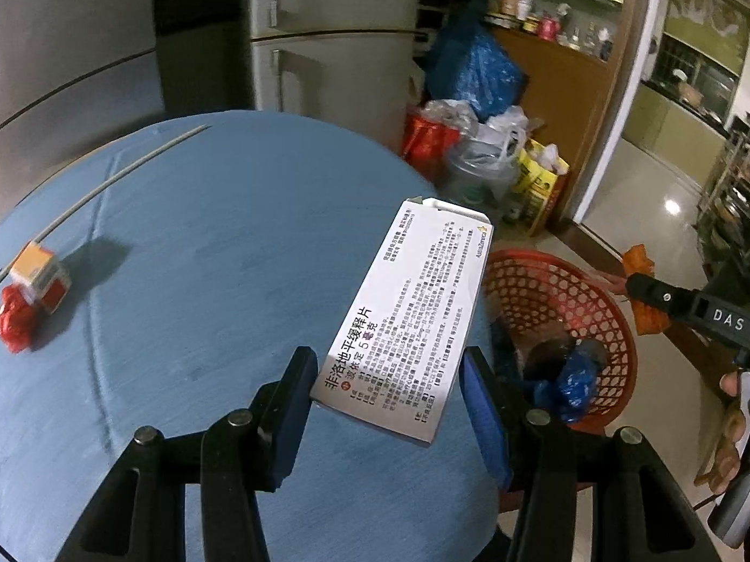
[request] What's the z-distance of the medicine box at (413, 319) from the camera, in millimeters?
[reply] 119 mm.
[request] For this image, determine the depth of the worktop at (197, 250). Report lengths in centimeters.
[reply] 28.3 cm.
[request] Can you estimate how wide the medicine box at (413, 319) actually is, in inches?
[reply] 1.7 in.
